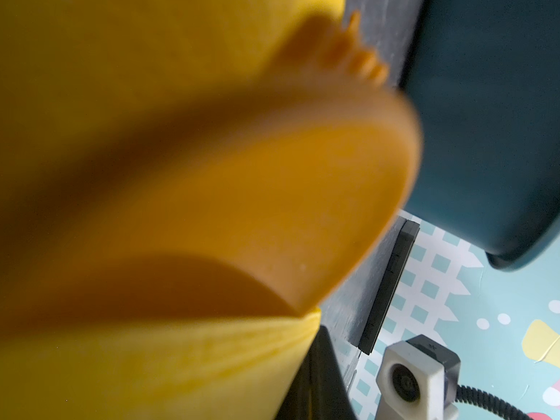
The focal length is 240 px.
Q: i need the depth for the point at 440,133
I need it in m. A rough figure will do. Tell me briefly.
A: Maybe 0.08 m.
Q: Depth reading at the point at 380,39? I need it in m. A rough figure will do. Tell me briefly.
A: 0.07 m.
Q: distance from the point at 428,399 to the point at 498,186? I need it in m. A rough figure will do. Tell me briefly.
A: It's about 0.12 m.
